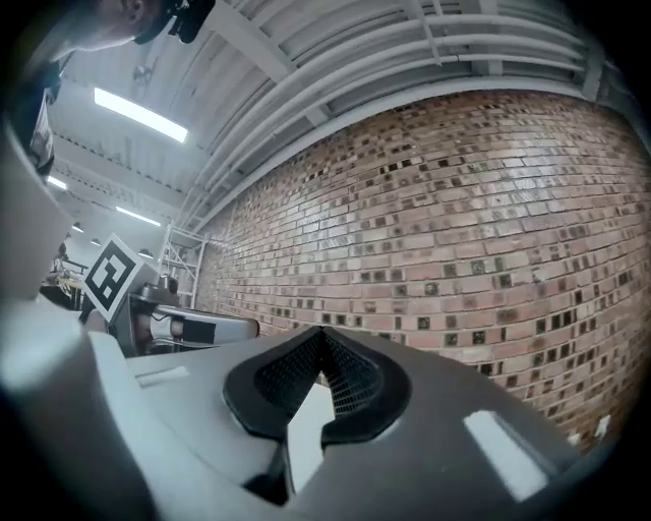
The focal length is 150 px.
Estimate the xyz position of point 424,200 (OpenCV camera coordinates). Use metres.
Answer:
(0.429, -0.229, 0.564)

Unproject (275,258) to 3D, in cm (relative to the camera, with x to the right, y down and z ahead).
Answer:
(-32.7, 2.8, 100.6)

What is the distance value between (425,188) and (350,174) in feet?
1.414

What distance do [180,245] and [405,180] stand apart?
12.050ft

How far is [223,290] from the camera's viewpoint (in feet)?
4.504

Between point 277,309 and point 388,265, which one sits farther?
point 277,309

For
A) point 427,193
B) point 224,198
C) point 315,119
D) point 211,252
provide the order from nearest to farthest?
point 427,193
point 315,119
point 211,252
point 224,198

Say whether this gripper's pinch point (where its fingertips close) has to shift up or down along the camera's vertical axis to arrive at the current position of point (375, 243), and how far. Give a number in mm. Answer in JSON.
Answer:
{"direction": "up", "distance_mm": 101}

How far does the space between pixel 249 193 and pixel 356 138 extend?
1307 mm

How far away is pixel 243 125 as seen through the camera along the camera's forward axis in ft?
3.549

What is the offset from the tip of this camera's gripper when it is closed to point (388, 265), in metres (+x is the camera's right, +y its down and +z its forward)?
(0.267, -0.011, 0.485)

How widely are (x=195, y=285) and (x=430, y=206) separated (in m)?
2.900

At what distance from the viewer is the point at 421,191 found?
22.78 inches

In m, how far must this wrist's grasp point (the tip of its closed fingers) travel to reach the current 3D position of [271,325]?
0.912

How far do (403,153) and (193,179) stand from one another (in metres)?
3.078

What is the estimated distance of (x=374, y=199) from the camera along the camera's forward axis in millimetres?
701

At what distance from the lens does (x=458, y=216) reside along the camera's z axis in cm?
47.3

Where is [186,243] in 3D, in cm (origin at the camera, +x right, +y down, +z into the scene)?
(-261.4, -21.1, 235.2)

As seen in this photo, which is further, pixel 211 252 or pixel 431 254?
pixel 211 252

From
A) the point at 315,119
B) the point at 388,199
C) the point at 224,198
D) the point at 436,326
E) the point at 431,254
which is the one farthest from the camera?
the point at 224,198

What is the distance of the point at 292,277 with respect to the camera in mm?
869

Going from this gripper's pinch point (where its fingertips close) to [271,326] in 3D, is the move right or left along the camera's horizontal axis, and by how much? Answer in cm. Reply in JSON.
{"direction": "left", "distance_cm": 31.7}

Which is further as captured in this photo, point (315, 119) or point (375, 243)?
point (315, 119)

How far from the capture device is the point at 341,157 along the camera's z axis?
919mm

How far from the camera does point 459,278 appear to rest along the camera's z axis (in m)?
0.430

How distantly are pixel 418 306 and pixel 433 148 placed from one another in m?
0.761

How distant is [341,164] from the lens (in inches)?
35.44
